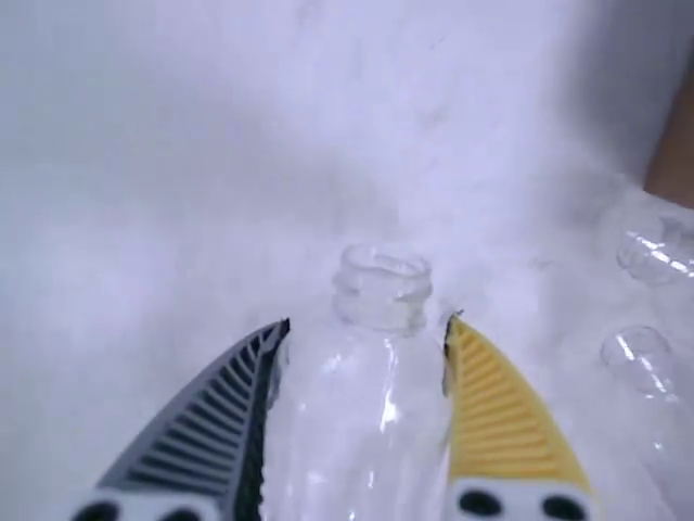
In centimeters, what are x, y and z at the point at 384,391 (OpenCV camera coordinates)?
(1.4, 4.1, 15.0)

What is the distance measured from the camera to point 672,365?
166 mm

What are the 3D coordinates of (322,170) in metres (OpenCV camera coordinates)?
(-0.005, -0.027, 0.154)

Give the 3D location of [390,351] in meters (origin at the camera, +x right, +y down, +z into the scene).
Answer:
(0.016, 0.029, 0.152)

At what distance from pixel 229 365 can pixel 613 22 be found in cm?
13.9

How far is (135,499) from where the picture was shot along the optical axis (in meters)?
0.07

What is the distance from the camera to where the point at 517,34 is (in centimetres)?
14.0

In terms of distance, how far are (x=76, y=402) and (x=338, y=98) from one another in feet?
0.48

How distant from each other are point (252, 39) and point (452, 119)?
0.06m

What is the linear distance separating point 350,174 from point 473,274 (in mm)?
54

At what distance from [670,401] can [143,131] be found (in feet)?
0.65

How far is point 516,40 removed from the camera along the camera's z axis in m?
0.14

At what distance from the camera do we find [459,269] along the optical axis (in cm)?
16.5

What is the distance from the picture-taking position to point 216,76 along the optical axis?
14.3cm

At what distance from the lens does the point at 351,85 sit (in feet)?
0.47

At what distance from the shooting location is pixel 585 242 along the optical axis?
16.4 centimetres

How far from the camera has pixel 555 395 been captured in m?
0.18

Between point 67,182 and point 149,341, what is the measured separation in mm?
59
